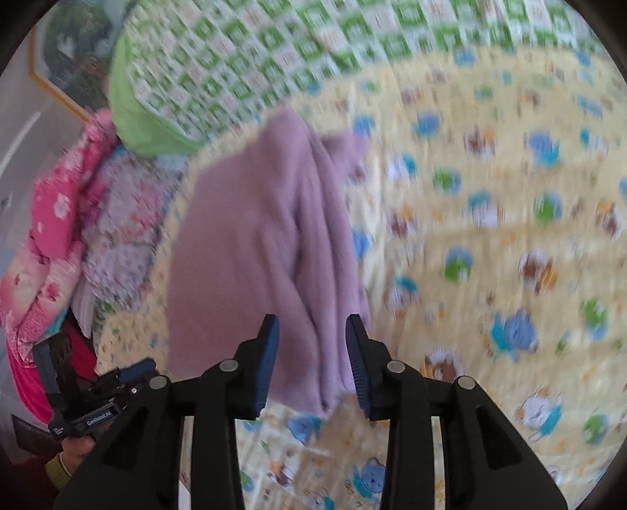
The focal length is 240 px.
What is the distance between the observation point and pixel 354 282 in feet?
0.569

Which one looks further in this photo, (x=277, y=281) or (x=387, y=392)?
(x=277, y=281)

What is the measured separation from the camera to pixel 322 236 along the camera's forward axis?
182mm

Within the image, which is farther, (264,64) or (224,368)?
(264,64)

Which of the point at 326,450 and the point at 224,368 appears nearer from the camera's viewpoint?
the point at 224,368

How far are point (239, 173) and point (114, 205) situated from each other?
1.779 ft

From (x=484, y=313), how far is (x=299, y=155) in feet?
0.623

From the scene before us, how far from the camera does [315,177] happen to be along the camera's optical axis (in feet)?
0.642

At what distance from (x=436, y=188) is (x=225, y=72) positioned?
401 mm

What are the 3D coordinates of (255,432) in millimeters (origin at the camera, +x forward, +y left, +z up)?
(186, 54, -169)

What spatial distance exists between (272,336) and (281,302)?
0.204ft

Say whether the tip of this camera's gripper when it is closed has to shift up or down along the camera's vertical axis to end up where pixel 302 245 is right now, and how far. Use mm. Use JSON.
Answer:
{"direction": "up", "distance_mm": 47}

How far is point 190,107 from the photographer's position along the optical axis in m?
0.398

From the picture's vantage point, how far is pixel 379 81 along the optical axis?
24.1 centimetres

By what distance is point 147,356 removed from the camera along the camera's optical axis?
14.50 inches

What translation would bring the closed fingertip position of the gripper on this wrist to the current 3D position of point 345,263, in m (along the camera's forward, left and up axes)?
(0.045, -0.024, 0.033)

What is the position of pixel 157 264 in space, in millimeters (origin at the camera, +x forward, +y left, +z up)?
(510, 379, -12)

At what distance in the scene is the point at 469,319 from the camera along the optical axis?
0.131 metres

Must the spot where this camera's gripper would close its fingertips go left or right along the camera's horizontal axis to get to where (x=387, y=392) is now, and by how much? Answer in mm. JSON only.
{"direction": "right", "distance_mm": 25}

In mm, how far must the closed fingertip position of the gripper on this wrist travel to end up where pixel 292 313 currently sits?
26

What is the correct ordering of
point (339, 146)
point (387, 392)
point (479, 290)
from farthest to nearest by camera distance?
point (339, 146), point (479, 290), point (387, 392)

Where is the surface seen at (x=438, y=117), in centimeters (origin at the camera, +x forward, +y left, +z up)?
(18.5, -12.7, 14.0)

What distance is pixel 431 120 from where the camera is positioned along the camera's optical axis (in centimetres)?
19.0

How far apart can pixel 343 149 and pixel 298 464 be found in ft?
0.957

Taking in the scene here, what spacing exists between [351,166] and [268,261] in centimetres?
12.4

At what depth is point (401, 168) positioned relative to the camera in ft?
0.680

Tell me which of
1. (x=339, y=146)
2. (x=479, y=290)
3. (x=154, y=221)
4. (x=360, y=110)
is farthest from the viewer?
(x=154, y=221)
